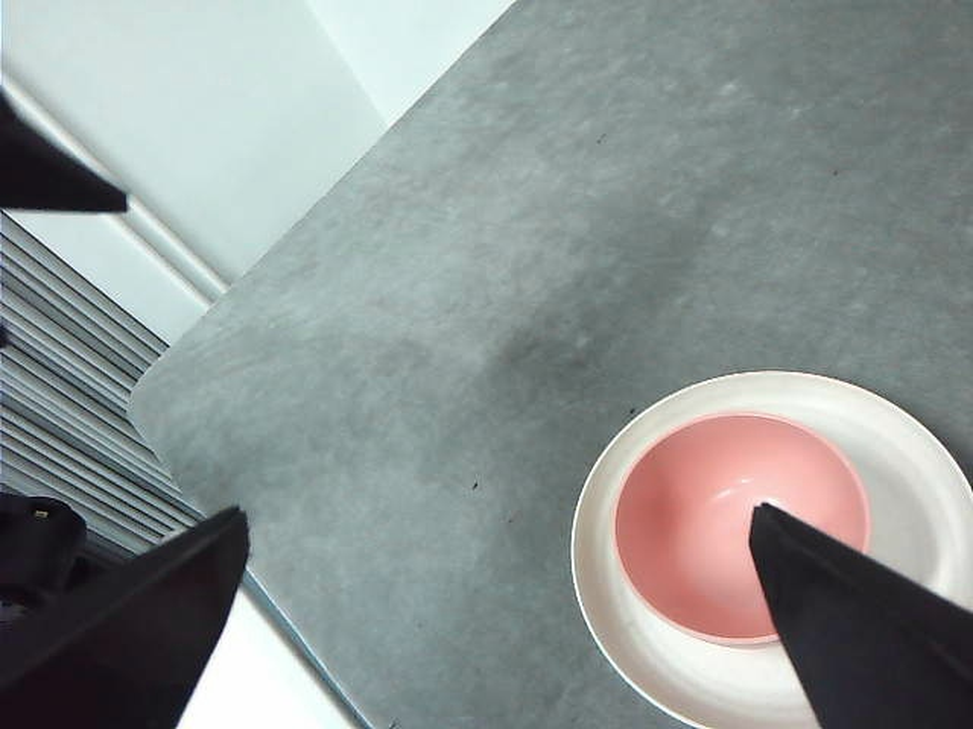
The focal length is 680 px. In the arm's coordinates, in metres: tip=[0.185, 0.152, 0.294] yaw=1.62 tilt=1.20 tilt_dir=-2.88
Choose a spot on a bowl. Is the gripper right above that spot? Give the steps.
Bowl: at (694, 486)
Spot straight below the gripper: below the picture
Gap right in the picture ≈ -0.002 m
Gap up in the picture ≈ 0.161 m
Picture right, in the arm's axes = (cos(yaw), sin(yaw)) = (cos(1.62), sin(1.62)) = (-0.049, 0.999)
Picture up, in the arm's axes = (-sin(yaw), cos(yaw)) = (-0.999, -0.049)
Move = gap right × picture right + gap up × picture up = -0.002 × (-0.049, 0.999) + 0.161 × (-0.999, -0.049) = (-0.161, -0.010) m
Target = tip + move = (0.185, 0.152) + (-0.161, -0.010) = (0.024, 0.142) m
Distance to move = √((-0.161)² + (-0.010)²) = 0.161 m
Lined up (within 0.02 m)? 0.161 ≥ 0.02, so no
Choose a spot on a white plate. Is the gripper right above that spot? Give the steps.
White plate: at (718, 687)
Spot straight below the gripper: below the picture
Gap right in the picture ≈ -0.016 m
Gap up in the picture ≈ 0.060 m
Picture right, in the arm's axes = (cos(yaw), sin(yaw)) = (cos(1.62), sin(1.62)) = (-0.049, 0.999)
Picture up, in the arm's axes = (-sin(yaw), cos(yaw)) = (-0.999, -0.049)
Move = gap right × picture right + gap up × picture up = -0.016 × (-0.049, 0.999) + 0.060 × (-0.999, -0.049) = (-0.059, -0.019) m
Target = tip + move = (0.185, 0.152) + (-0.059, -0.019) = (0.126, 0.133) m
Distance to move = √((-0.059)² + (-0.019)²) = 0.062 m
Lined up (within 0.02 m)? 0.062 ≥ 0.02, so no
